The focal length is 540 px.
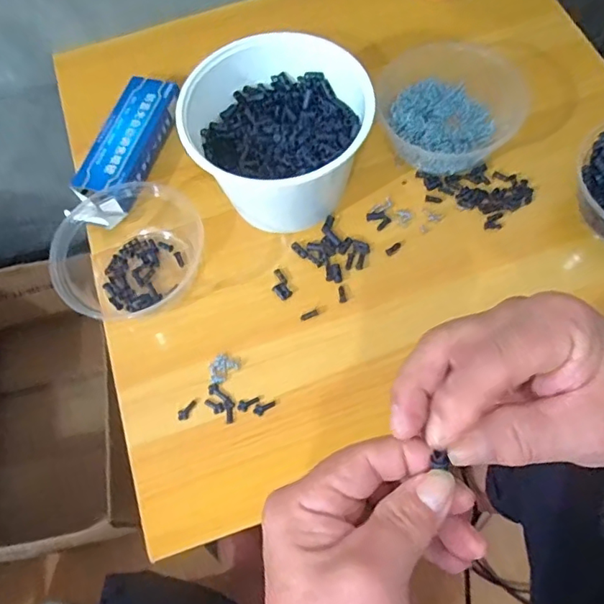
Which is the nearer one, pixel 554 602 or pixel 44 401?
pixel 554 602

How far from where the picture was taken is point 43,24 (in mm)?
631

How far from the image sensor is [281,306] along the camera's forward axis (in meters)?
0.507

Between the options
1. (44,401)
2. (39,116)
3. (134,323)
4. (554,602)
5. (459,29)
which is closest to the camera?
(554,602)

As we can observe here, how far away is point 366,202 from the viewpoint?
542 millimetres

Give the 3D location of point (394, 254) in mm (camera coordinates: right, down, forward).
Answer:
(88, -46, 517)

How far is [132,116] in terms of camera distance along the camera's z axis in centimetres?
57.0

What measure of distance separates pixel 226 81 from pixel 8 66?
32.8 centimetres

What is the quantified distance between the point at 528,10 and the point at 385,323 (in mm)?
421

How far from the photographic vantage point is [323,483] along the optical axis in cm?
23.1

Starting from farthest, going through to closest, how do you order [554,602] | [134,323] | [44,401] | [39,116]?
[44,401], [39,116], [134,323], [554,602]

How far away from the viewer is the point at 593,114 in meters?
0.559

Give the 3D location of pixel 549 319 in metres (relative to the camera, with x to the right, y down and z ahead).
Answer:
(0.101, 0.007, 0.220)

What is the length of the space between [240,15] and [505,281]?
0.437 m

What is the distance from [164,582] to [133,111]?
1.544ft

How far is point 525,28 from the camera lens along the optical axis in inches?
24.21

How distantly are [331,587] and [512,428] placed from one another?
9.6 centimetres

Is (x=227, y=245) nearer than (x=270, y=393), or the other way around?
(x=270, y=393)

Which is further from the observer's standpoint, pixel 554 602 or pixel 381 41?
pixel 381 41

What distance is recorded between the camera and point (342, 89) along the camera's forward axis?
0.498 m

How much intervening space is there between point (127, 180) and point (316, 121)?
203 millimetres

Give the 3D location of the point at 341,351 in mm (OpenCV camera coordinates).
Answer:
(35, 44, 482)

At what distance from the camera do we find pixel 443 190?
1.775ft
